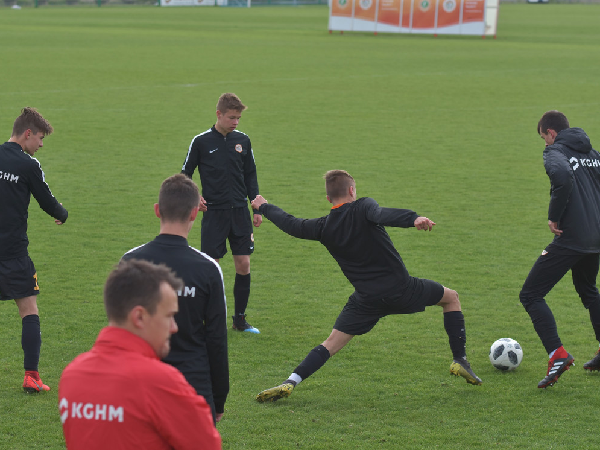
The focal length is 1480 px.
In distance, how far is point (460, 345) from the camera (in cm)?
1236

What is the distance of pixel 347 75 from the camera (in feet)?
191

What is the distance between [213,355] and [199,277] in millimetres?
547

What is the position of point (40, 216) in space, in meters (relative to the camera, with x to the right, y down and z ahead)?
(-4.16, -0.14, 23.63)

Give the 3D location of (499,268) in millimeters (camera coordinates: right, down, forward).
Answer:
(2563, 561, 18943)

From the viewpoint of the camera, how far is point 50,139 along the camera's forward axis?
3430 centimetres

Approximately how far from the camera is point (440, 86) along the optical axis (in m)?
53.9

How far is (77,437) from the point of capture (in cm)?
528

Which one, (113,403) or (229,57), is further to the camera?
(229,57)

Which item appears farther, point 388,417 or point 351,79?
point 351,79

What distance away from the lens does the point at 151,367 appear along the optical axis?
197 inches

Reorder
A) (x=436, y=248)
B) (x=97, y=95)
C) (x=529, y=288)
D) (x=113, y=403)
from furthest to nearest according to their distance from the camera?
1. (x=97, y=95)
2. (x=436, y=248)
3. (x=529, y=288)
4. (x=113, y=403)

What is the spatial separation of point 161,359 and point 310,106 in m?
37.6

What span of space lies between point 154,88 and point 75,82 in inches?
129

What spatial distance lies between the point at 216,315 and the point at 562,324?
27.1 ft

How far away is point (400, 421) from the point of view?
11192mm

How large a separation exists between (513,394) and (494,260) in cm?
764

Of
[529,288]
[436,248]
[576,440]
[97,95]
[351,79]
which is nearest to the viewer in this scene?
[576,440]

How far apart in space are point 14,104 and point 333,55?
32.2 m

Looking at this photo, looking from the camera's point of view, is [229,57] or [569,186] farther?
[229,57]

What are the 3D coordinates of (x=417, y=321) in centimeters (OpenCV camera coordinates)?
(125, 102, 1571)

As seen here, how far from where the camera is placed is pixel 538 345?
14.3 metres

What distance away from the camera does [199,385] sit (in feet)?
25.6
